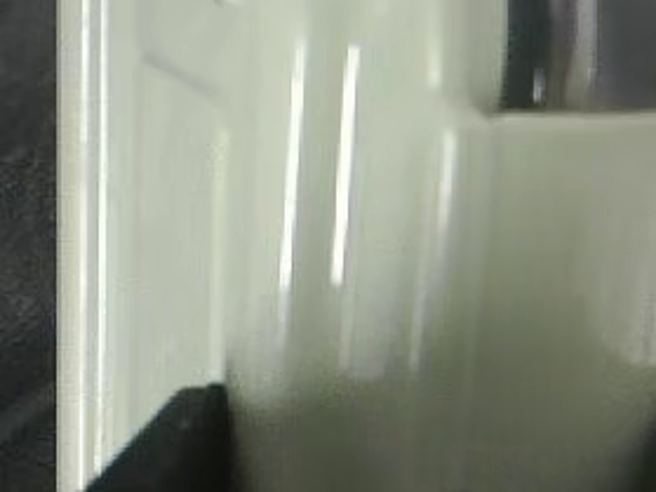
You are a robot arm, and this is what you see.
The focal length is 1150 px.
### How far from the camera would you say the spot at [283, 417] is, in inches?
3.9 in

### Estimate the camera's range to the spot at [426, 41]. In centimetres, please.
8.7 cm

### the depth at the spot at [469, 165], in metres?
0.086 m

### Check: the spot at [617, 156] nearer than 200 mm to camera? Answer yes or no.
Yes

